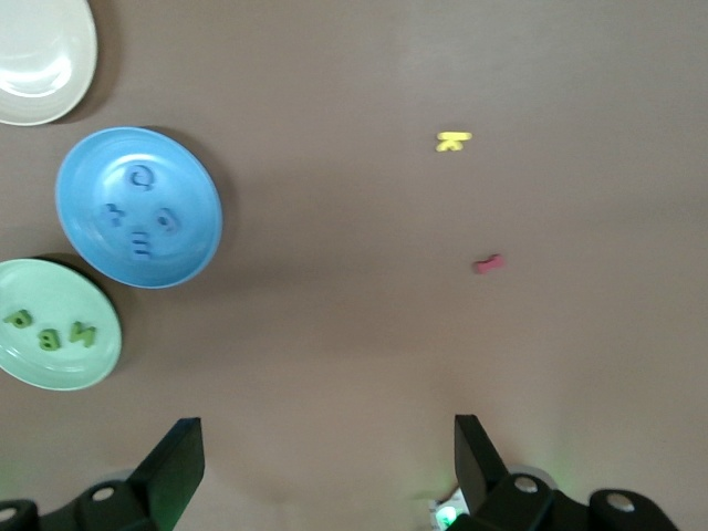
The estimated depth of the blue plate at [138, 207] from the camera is 53.5 centimetres.
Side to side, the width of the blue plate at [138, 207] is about 20.1 centimetres.
